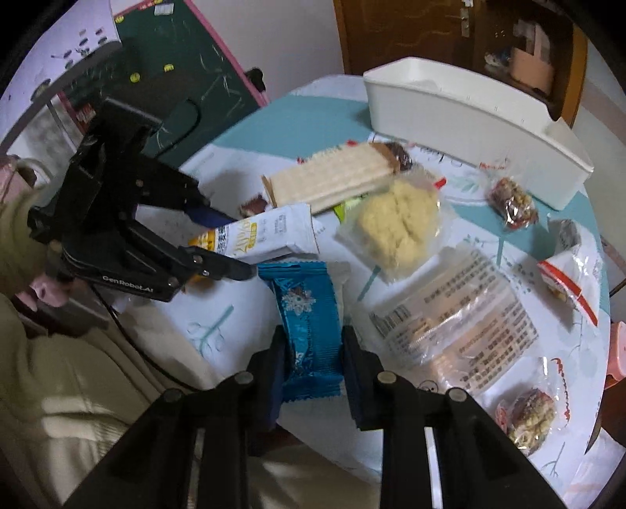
In terms of distance to the camera, between the white bin at column 469, row 118 and the blue snack packet at column 308, row 313 the larger belongs to the white bin.
Of the two, the oat stick packet at column 269, row 234 and the point at column 473, row 253, the one nearest the camera is the point at column 473, row 253.
Taking the point at column 402, row 344 as the reference, the long wafer pack at column 332, row 177 is farther away by 7.8 cm.
The camera sees the point at column 228, row 356 at a depth of 16.6 cm.
The distance from the camera to the point at column 408, row 157 exceeds that to the point at column 183, row 326 by 3.7 cm.
Relative to the camera, the point at column 394, row 132 sits at a depth of 26.8 cm.
